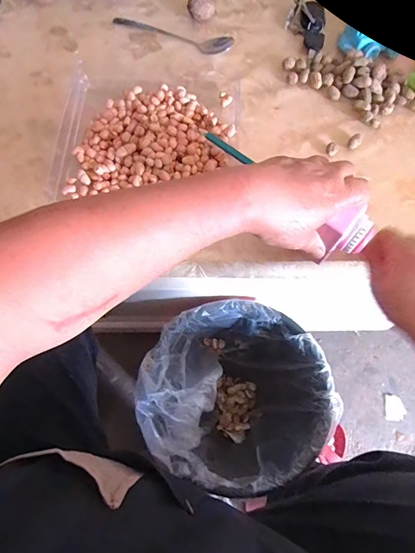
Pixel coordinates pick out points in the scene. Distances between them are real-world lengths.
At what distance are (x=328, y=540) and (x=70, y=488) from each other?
27.5cm

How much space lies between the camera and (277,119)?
0.432m

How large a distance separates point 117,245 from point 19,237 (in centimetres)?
5.5

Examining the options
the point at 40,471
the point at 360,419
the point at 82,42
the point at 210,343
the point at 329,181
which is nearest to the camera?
the point at 40,471

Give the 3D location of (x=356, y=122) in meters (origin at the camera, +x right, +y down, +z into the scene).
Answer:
(0.185, -0.192, 0.427)

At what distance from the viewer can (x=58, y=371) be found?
0.354m

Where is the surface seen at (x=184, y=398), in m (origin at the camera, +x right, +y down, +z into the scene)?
(-0.029, 0.154, 0.435)

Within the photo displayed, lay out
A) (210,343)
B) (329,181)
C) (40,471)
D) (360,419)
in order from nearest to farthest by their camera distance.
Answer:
1. (40,471)
2. (329,181)
3. (210,343)
4. (360,419)

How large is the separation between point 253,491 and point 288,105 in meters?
0.488

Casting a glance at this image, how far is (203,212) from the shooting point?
0.765 feet

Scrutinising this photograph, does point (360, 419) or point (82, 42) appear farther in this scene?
point (360, 419)

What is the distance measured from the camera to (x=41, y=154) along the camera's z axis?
0.406 meters

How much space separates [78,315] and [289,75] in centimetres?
41.5

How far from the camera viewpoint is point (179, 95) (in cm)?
42.1

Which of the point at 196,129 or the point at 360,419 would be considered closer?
the point at 196,129

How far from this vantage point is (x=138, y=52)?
18.39 inches

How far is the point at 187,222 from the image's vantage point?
0.229m

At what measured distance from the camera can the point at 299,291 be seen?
0.786 metres

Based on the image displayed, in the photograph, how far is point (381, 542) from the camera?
1.011 ft

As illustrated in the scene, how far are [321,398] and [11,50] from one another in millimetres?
631

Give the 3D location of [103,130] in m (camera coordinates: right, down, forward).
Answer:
(-0.120, -0.170, 0.399)

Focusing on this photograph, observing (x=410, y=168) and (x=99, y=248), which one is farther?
(x=410, y=168)

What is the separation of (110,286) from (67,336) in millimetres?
48
